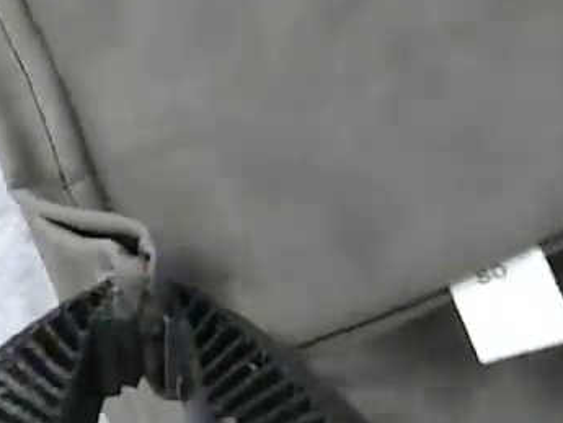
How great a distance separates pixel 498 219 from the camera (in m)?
0.148

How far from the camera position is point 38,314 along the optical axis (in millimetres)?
170

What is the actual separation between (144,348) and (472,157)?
0.238 feet

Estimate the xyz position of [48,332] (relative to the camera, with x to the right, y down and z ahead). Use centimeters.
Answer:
(-3.5, 1.8, 10.9)

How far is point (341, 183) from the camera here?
0.149 m

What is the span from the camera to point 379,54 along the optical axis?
0.149m

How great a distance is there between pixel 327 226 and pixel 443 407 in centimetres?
4.2

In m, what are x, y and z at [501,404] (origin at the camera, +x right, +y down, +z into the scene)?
(0.042, 0.037, 0.155)

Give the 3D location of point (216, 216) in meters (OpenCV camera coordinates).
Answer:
(-0.013, 0.001, 0.150)

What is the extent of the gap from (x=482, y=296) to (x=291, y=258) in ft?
0.119

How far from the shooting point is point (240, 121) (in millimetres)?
150

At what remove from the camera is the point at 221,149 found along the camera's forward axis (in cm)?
15.0

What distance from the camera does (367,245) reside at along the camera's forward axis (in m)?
0.148

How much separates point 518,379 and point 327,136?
60 mm

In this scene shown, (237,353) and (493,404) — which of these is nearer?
(237,353)

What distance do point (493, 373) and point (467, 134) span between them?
1.84 inches

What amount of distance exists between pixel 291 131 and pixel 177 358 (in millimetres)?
56

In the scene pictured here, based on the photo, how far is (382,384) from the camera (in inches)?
6.09

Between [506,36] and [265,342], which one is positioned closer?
[265,342]

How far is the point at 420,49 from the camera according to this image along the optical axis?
5.87 inches

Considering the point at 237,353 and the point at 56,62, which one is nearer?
the point at 237,353
